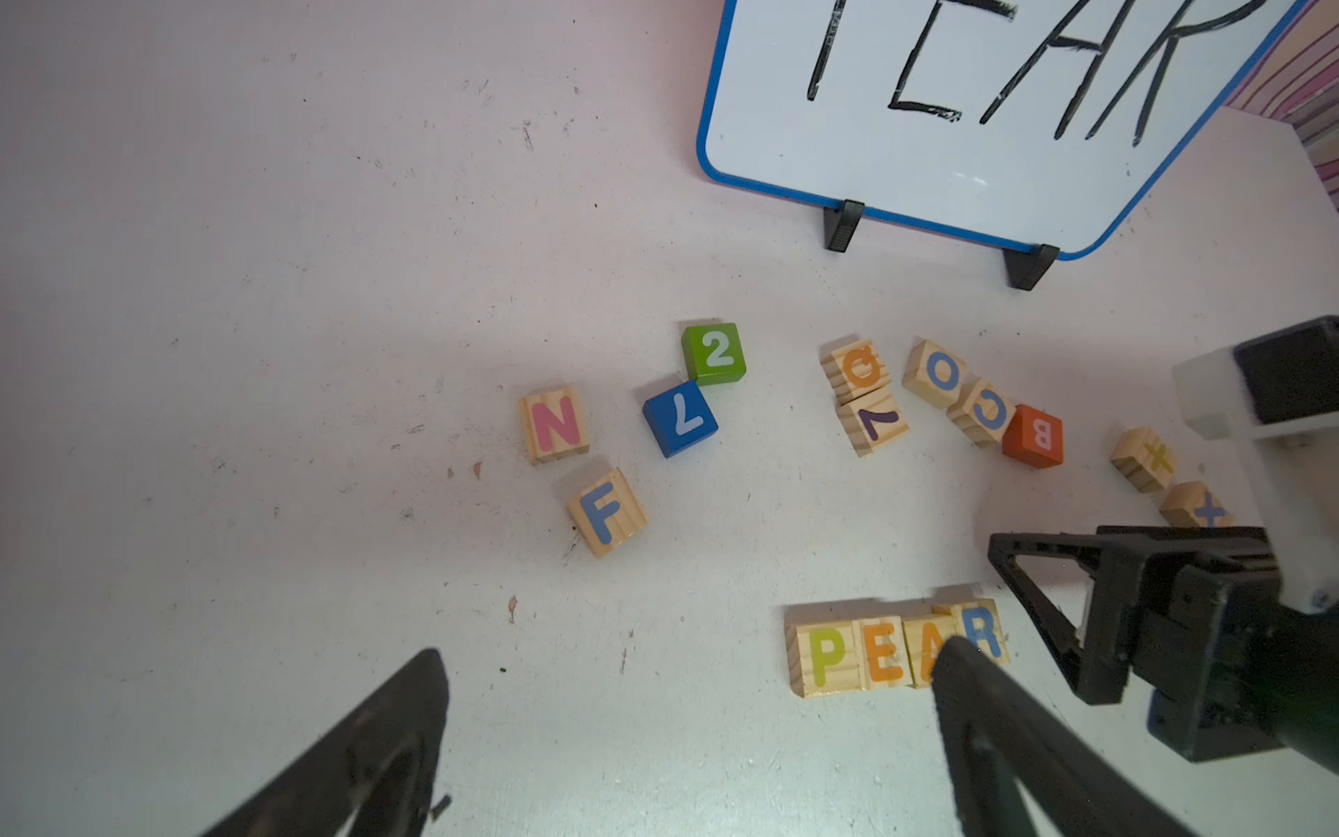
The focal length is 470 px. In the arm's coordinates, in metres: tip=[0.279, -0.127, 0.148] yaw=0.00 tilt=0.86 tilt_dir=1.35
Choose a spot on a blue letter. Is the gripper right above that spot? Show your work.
Blue letter: at (597, 515)
Where the gripper would land: (599, 635)
Offset right in the image ≈ -0.005 m
Offset up in the image ≈ 0.049 m
Image right, in the arm's axes = (cos(yaw), sin(yaw)) = (cos(0.00), sin(0.00)) = (1.000, 0.000)
Image up, in the arm's axes = (-sin(yaw), cos(yaw)) = (0.000, 1.000)
Move = offset right × image right + offset up × image up = -0.005 × (1.000, 0.000) + 0.049 × (0.000, 1.000) = (-0.005, 0.049) m
Target = tip + move = (0.279, -0.127) + (-0.005, 0.049) = (0.274, -0.078) m
Length of the move = √((-0.005)² + 0.049²) = 0.049 m
Lined up (within 0.02 m)? 0.049 ≥ 0.02, so no
